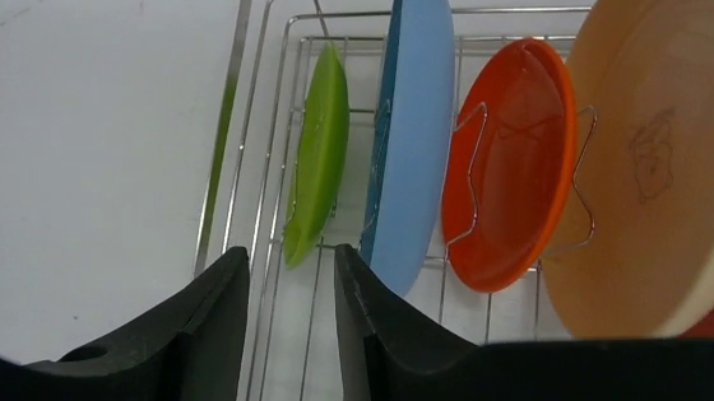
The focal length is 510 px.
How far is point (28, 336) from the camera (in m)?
0.45
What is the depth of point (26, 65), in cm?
52.8
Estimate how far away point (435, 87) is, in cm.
20.8
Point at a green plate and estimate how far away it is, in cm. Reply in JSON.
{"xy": [324, 133], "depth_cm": 29.5}
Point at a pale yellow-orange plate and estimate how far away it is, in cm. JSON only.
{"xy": [641, 59], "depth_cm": 22.5}
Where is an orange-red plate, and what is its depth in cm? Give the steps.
Position in the image: (528, 65)
Edge pixels: (490, 290), (531, 40)
Size in the image = sqrt((531 - 490)^2 + (290 - 40)^2) = 253 px
Physical size ≈ 14.4 cm
Distance from the camera = focal length * physical size / size in the image = 510 * 14.4 / 253 = 29.0 cm
